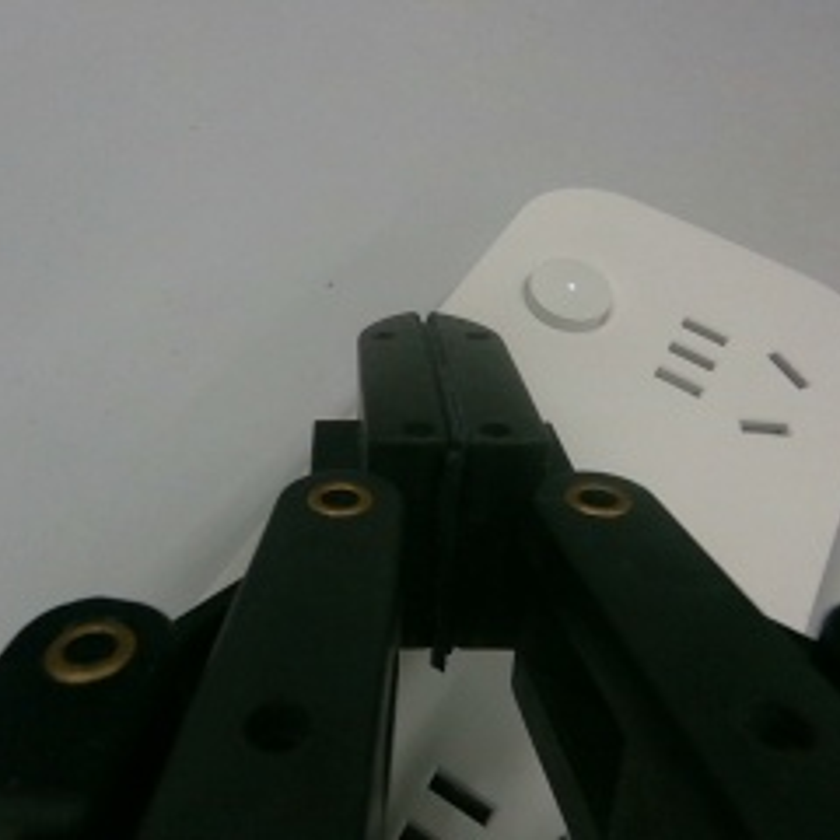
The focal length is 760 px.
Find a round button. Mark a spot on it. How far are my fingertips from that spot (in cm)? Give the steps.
Where the fingertips would meet: at (440, 463), depth ≈ 11.2 cm
Round button: at (568, 295), depth ≈ 12.5 cm
Ahead = object depth − fingertip depth = 12.5 − 11.2 = 1.3 cm
Right of the fingertips ≈ 2.3 cm
Down from the fingertips ≈ -2.7 cm
Straight-line distance = √(ahead² + right² + down²) = √(1.3² + 2.3² + (-2.7)²) = 3.8 cm
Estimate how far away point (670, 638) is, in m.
0.06
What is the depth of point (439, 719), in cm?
8.6
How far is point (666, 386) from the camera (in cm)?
11.8
